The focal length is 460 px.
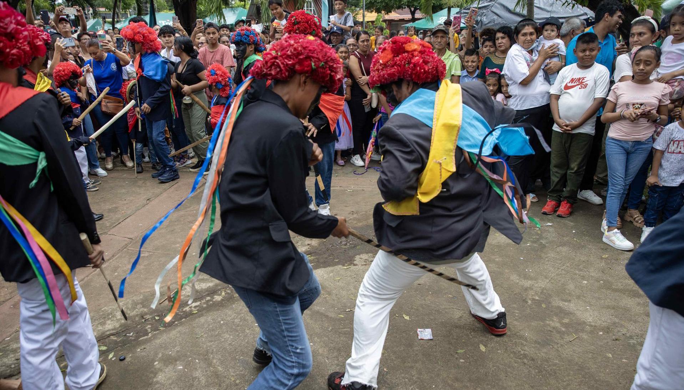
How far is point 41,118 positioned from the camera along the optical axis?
6.82ft

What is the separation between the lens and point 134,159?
24.0 feet

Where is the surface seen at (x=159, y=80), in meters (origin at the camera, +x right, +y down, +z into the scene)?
(-2.49, -1.57, 6.32)

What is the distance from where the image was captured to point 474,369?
9.43 ft

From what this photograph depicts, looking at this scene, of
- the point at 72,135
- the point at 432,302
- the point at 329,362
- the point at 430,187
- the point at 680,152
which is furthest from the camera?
the point at 72,135

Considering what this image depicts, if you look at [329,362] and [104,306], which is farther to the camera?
[104,306]

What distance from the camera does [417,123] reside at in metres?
2.37

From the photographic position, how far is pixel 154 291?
3.84 m

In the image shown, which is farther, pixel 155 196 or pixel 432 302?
pixel 155 196

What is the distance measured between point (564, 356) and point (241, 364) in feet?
6.77

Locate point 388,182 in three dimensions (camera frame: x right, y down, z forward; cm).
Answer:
(23, -6, 233)

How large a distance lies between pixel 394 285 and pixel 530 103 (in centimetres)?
381

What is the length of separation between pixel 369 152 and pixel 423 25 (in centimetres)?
2651

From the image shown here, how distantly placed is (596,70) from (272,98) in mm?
4183

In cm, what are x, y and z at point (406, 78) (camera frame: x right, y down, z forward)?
(35, -63, 251)

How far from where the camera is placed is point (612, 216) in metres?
4.55

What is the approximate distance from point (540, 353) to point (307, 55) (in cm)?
240

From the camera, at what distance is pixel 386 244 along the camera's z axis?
8.57ft

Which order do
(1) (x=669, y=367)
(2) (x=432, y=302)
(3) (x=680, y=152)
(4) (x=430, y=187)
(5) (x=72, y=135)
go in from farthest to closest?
(5) (x=72, y=135) > (3) (x=680, y=152) > (2) (x=432, y=302) > (4) (x=430, y=187) > (1) (x=669, y=367)

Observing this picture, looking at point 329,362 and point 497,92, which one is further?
point 497,92

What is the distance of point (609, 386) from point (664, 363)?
1.02m

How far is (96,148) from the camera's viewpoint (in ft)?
23.9

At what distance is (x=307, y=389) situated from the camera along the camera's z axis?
108 inches
